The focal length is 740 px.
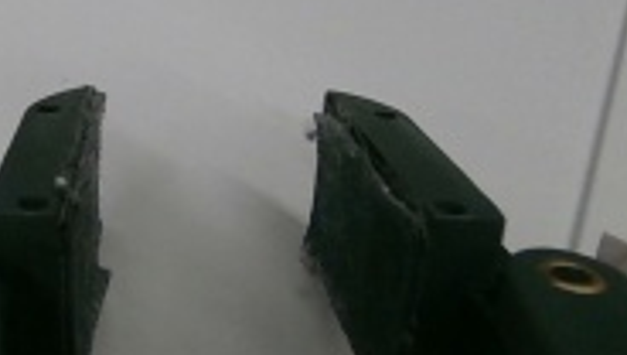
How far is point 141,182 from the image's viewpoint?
13.5 centimetres

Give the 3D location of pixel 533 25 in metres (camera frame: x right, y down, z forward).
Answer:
(0.052, -0.037, 0.193)

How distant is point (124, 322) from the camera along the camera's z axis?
109 millimetres

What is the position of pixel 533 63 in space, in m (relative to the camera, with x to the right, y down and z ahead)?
(0.049, -0.027, 0.185)

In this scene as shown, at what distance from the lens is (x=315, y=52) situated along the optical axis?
6.83 inches

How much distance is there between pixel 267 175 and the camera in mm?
144

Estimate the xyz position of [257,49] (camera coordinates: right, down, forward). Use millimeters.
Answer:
(-13, -29, 170)

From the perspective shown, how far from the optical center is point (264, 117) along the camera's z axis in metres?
0.16

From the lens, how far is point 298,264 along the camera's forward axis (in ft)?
0.42

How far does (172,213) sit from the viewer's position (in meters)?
0.13

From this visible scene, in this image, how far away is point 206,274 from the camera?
0.12 metres

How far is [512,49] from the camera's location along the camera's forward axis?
187mm
